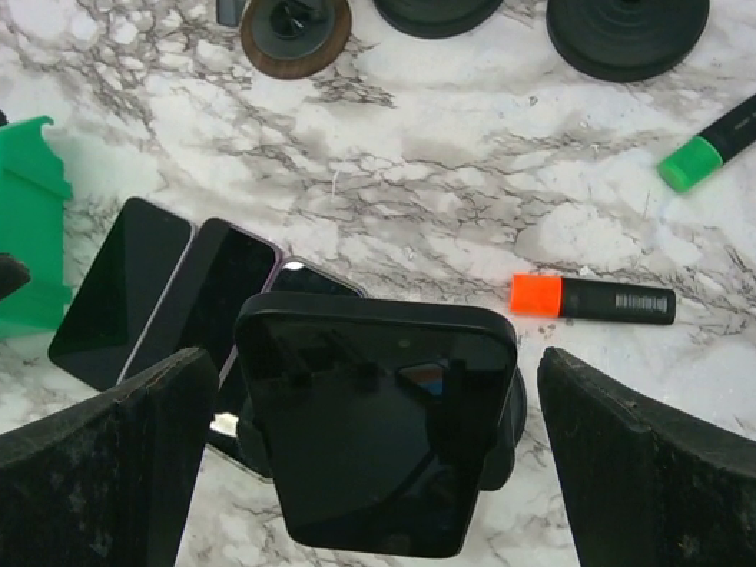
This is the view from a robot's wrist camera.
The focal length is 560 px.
Prompt: If you ran np.flipud on the photo, which side would the dark phone seen at (x=141, y=254) appear on, right or left? Answer in JSON.
Response: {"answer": "left"}

Prompt: To give the green marker seen at (x=752, y=119) more sideways clearance from the dark phone seen at (x=141, y=254), which way should the green marker seen at (x=752, y=119) be slid in the image, left or right? Answer in JSON.
Response: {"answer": "right"}

Prompt: If this photo were flipped left-to-right, on which side would the black round-based stand seen at (x=627, y=5) appear, right or left? Answer in JSON.
Response: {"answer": "left"}

